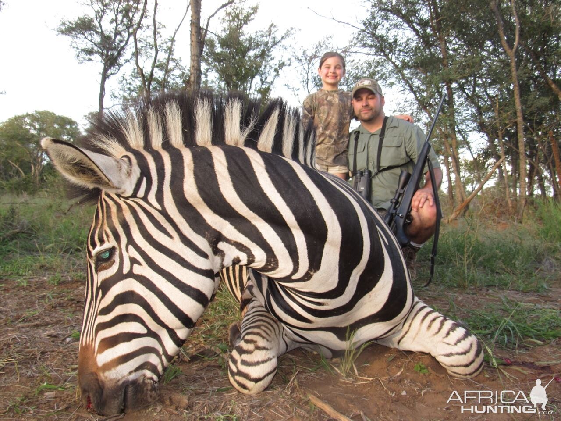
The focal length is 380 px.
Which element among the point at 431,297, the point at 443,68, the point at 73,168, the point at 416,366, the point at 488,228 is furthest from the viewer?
the point at 443,68

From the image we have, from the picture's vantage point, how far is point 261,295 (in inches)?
84.3

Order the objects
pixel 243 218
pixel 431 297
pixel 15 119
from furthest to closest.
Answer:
pixel 15 119, pixel 431 297, pixel 243 218

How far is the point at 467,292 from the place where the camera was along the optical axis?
11.4ft

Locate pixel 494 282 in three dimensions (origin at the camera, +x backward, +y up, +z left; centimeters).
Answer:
(-371, -70, -209)

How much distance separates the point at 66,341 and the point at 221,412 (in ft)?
4.61

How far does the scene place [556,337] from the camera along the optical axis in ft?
7.87

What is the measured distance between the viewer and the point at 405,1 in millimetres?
13797

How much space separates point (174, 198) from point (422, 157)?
7.83 ft

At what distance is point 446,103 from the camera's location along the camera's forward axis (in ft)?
44.3

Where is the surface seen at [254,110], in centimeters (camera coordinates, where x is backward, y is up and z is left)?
(-181, 48, 12)

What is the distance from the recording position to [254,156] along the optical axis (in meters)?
1.66

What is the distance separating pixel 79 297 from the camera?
10.7 feet

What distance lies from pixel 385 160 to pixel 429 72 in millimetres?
11542

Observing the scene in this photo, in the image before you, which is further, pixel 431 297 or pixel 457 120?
pixel 457 120

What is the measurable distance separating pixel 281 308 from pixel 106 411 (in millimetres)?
833

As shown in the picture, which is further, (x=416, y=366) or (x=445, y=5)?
(x=445, y=5)

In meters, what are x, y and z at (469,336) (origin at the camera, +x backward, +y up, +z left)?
(-1.84, -0.61, -0.92)

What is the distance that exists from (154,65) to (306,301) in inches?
705

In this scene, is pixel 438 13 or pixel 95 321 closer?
pixel 95 321

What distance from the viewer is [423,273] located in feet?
13.4

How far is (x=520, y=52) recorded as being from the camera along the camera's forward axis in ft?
41.5

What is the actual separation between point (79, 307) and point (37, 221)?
10.5ft
